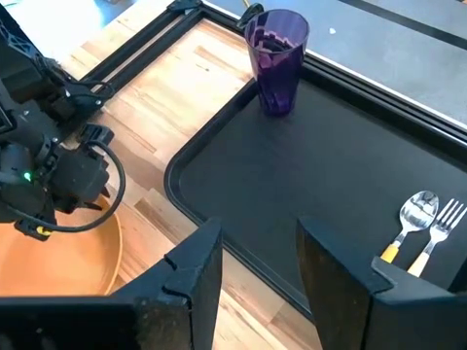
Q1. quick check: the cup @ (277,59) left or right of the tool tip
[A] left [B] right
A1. [B]

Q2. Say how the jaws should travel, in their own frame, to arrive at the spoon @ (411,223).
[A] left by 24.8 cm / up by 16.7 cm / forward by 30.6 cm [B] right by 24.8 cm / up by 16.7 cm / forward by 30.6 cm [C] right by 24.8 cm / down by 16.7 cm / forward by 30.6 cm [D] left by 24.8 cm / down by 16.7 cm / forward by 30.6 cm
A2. [C]

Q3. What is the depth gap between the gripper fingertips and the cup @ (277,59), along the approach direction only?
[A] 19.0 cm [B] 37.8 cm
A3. [B]

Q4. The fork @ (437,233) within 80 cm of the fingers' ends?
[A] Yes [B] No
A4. [A]

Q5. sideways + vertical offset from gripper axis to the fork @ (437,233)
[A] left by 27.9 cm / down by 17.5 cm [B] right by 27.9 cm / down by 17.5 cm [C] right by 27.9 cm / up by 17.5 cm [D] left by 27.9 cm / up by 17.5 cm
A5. [B]

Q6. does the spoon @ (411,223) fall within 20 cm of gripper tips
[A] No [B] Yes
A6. [A]

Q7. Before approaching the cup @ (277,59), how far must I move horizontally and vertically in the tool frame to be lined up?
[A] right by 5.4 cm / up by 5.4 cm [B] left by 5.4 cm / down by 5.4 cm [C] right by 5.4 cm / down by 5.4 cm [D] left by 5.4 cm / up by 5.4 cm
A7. [A]

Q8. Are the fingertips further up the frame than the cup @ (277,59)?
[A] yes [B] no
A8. [B]

